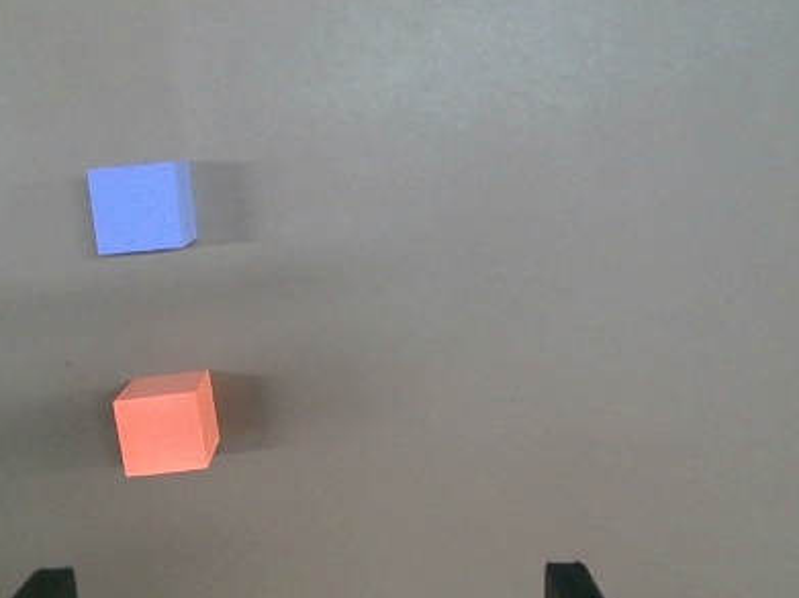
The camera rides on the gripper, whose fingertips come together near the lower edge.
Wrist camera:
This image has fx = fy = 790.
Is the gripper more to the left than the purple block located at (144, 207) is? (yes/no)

No

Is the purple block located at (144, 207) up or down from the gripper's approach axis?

Up

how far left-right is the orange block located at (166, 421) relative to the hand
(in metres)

Left 0.130 metres

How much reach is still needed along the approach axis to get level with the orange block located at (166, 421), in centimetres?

40.7 centimetres

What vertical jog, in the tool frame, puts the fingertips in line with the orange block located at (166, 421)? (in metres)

Down 0.083 metres

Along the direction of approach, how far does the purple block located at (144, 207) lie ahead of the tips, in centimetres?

39.8 centimetres

